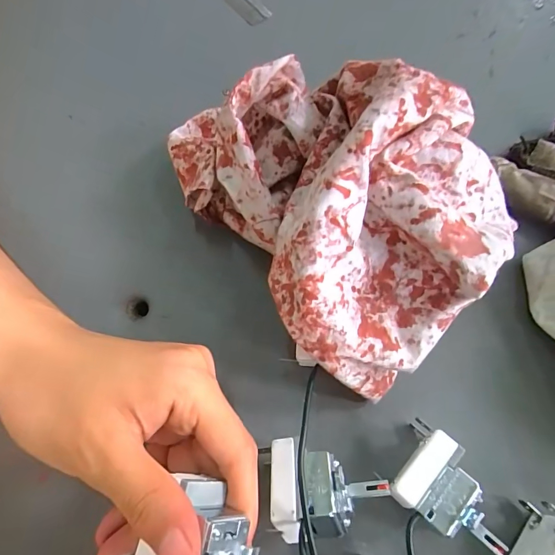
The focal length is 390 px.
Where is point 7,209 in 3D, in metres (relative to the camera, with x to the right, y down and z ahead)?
(-0.168, -0.042, 0.240)

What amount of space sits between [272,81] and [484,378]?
19.8 centimetres

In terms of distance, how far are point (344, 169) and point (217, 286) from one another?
11.0cm

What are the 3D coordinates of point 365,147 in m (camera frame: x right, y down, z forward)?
(0.035, -0.052, 0.155)

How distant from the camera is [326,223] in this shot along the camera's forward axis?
0.534 ft

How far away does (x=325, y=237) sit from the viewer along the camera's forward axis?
0.163 m

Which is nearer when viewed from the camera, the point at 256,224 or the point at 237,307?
the point at 256,224

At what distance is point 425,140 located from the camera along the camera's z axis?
0.164 m

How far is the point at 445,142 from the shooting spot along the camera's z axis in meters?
0.177

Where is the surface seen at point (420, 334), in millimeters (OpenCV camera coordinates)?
(68, 27, 184)

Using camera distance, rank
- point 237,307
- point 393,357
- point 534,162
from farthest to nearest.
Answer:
point 534,162 > point 237,307 > point 393,357

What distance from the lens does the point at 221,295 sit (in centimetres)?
23.1

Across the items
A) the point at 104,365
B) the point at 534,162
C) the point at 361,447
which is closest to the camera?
the point at 104,365

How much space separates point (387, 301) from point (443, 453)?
0.240ft

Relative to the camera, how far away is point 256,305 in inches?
8.93

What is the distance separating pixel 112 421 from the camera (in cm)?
14.4

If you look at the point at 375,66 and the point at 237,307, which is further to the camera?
the point at 237,307

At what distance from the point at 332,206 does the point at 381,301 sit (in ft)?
0.187

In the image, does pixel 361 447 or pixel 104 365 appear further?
pixel 361 447

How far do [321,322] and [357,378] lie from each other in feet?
0.128

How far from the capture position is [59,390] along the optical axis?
14.9 cm

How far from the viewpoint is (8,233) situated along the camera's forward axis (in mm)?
234

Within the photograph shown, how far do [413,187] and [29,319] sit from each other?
183mm
